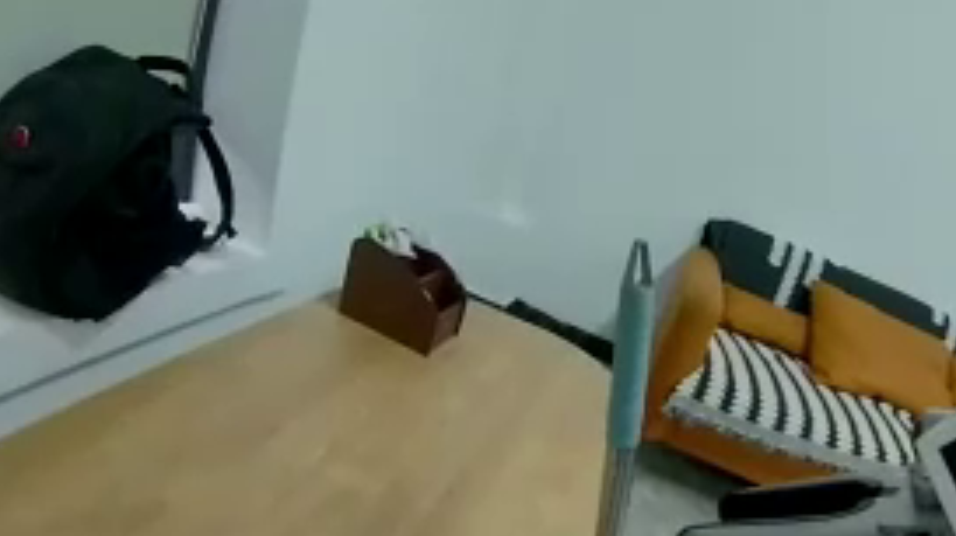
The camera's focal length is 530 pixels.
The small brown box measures 12.1 cm across.
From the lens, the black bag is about 54.3 cm away.
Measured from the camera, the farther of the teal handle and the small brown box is the small brown box.
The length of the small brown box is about 17.4 cm.
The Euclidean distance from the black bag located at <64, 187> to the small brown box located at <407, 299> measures 45.8 cm.
